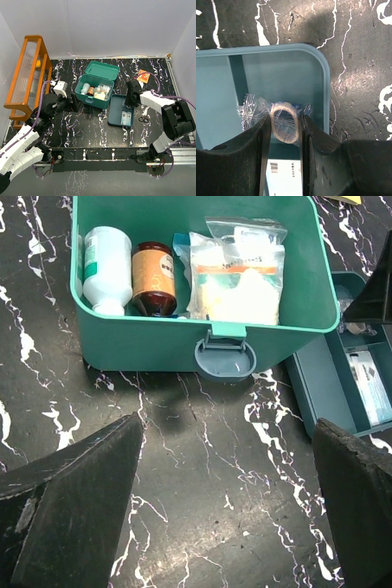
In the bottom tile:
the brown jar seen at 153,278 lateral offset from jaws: 7.4 cm to the left
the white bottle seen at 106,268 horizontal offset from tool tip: 11.5 cm to the left
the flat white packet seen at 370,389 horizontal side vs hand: right
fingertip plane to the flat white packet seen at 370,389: 19.6 cm
